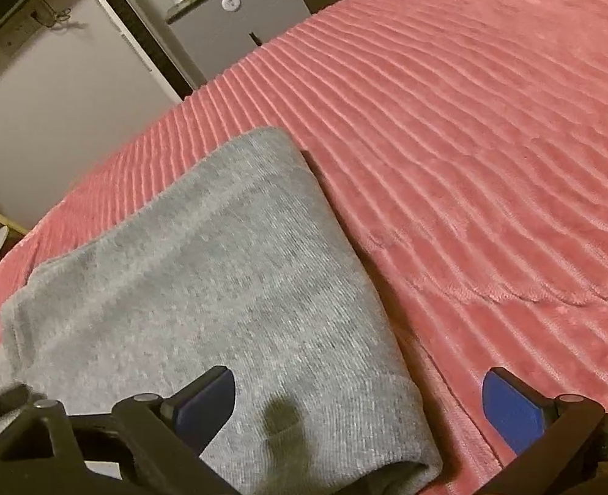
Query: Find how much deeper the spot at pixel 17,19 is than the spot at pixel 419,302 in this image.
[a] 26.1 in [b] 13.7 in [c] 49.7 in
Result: c
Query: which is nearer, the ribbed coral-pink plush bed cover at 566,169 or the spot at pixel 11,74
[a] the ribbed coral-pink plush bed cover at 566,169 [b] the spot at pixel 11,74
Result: a
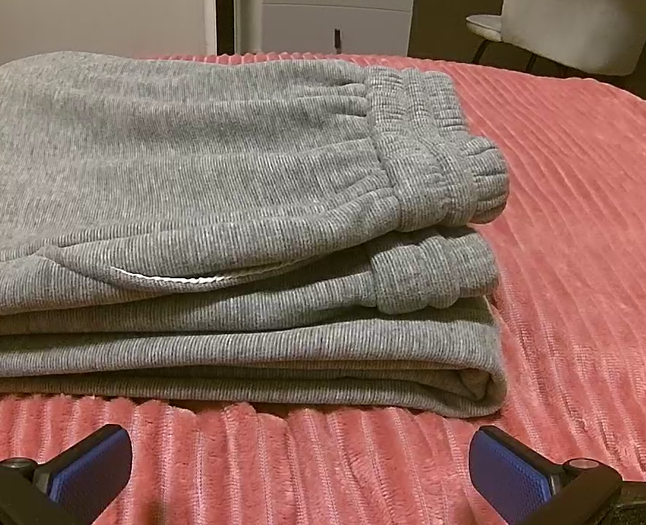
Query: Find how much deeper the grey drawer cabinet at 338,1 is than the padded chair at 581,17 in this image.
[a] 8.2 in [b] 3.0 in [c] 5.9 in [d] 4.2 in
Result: a
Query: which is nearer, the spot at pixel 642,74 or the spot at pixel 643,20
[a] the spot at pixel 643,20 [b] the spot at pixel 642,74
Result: a
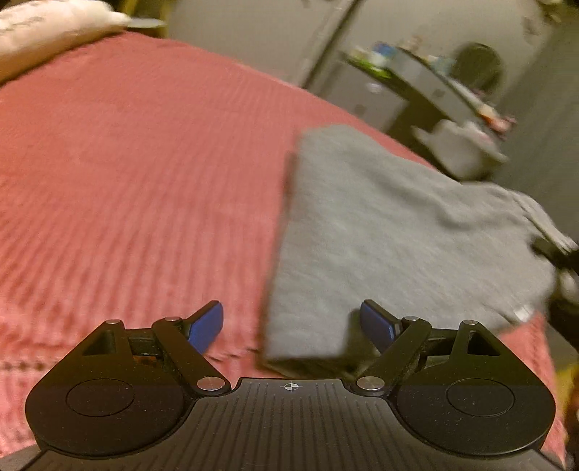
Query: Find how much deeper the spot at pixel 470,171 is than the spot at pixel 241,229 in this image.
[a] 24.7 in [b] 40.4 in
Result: b
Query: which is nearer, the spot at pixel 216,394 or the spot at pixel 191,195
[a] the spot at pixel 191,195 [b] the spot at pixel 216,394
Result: b
